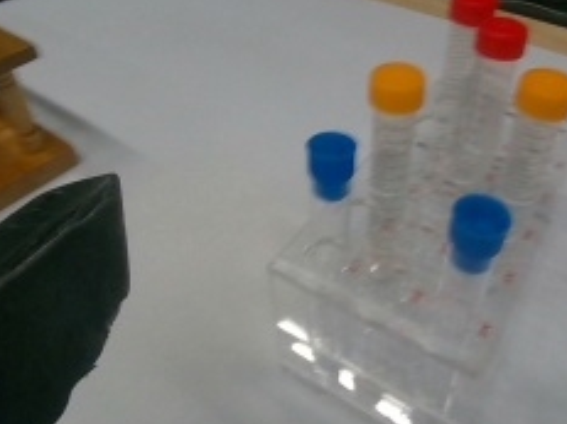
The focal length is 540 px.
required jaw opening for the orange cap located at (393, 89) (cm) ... 1.9
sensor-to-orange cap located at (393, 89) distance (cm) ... 19.0
